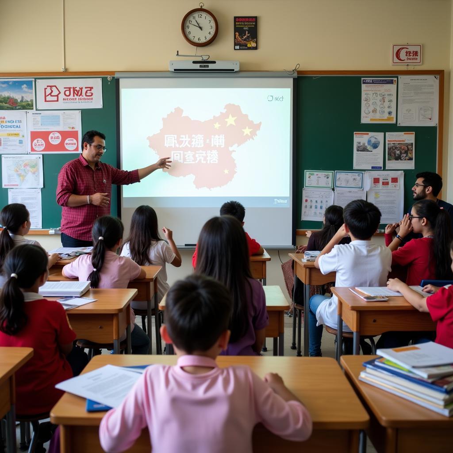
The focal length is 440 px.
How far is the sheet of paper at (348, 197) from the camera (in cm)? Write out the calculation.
Opposite edges: (333, 197), (366, 198)
Physical size ~ 33.1 cm
Apparent size = sqrt((366 - 333)**2 + (198 - 197)**2) = 33 px
Depth = focal length * physical size / apparent size = 440 * 33.1 / 33 = 441.3 cm
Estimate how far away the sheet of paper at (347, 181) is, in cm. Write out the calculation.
Opposite edges: (334, 179), (363, 180)
Physical size ~ 29.6 cm
Apparent size = sqrt((363 - 334)**2 + (180 - 179)**2) = 29 px
Depth = focal length * physical size / apparent size = 440 * 29.6 / 29 = 449.1 cm
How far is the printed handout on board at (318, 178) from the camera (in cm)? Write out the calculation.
Opposite edges: (304, 178), (333, 179)
Physical size ~ 30.1 cm
Apparent size = sqrt((333 - 304)**2 + (179 - 178)**2) = 29 px
Depth = focal length * physical size / apparent size = 440 * 30.1 / 29 = 456.7 cm
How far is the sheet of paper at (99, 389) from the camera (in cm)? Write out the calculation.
Opposite edges: (56, 387), (142, 370)
Physical size ~ 24.8 cm
Apparent size = sqrt((142 - 56)**2 + (387 - 370)**2) = 88 px
Depth = focal length * physical size / apparent size = 440 * 24.8 / 88 = 124.0 cm
